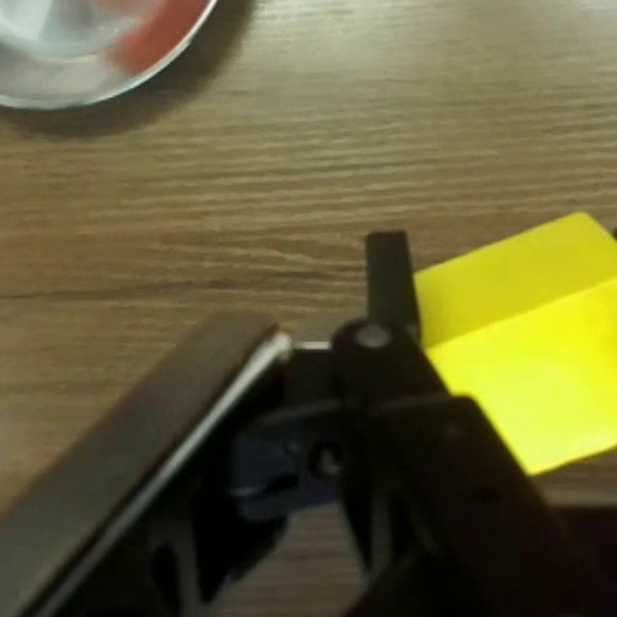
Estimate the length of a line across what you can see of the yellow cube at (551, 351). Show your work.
Physical size ≈ 3.9 cm
Opposite edges: (509, 238), (590, 456)
Size in pixels = √((590 - 509)² + (456 - 238)²) = 233 px
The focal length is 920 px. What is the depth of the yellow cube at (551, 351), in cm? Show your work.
Depth = focal length · physical size / size in pixels = 920 · 3.9 / 233 = 15.4 cm
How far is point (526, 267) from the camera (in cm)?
15.7
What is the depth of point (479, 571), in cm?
7.6
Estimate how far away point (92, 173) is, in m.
0.34
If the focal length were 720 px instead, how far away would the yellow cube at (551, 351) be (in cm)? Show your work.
Depth = focal length · physical size / size in pixels = 720 · 3.9 / 233 = 12.1 cm
